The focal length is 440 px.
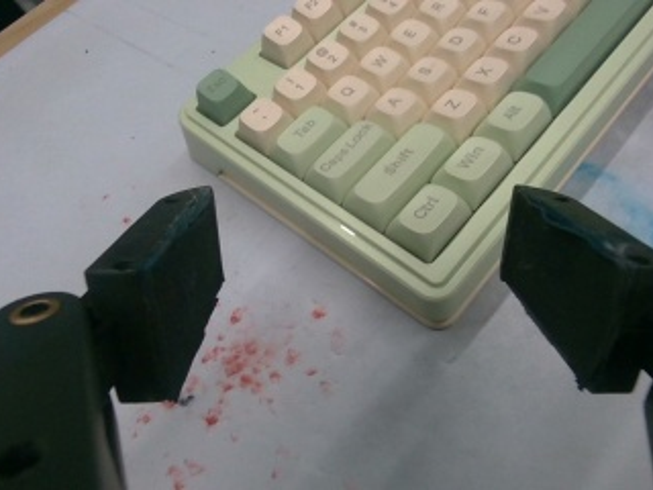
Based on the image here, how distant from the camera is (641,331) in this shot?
7.5 cm

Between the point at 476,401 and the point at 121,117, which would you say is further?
the point at 121,117

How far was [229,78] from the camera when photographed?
18.0cm

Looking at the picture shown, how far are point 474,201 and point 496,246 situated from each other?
0.016m

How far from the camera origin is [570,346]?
8.5cm

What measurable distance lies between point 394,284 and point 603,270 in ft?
0.231

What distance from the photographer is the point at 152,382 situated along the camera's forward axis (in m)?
0.079

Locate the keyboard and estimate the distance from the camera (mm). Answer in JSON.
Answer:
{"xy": [437, 113], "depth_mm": 152}

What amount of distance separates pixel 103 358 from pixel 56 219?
0.182 meters

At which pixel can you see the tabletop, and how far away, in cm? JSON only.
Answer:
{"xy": [39, 154], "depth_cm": 25.5}

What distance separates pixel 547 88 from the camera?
0.148 metres

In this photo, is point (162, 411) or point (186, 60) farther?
point (186, 60)

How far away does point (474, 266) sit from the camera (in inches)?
5.22

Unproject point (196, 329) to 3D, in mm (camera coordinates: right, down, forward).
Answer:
(-27, 18, 93)

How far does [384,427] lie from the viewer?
0.440ft

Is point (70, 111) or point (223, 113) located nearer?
point (223, 113)

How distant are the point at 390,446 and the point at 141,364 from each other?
8.4 cm

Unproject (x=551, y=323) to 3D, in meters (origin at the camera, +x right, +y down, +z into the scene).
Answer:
(0.047, 0.016, 0.090)

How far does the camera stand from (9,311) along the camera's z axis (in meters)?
0.073
